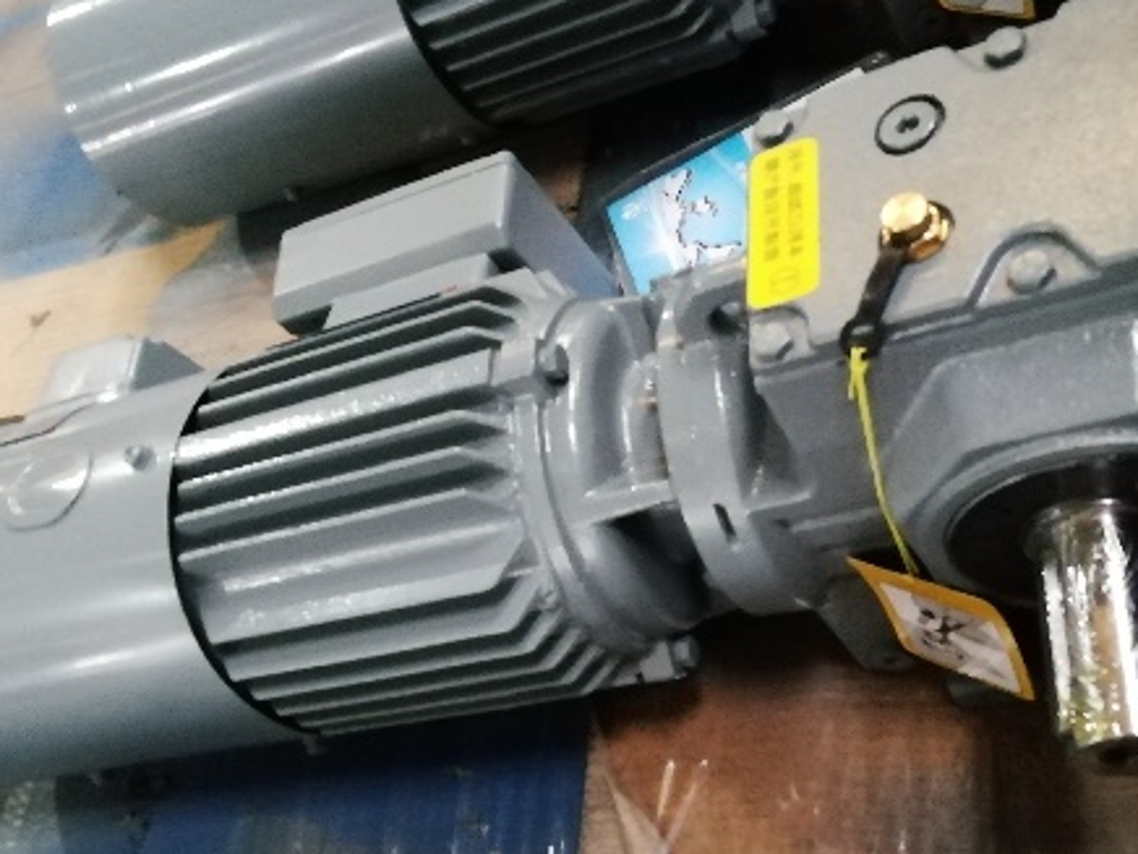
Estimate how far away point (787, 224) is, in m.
0.502
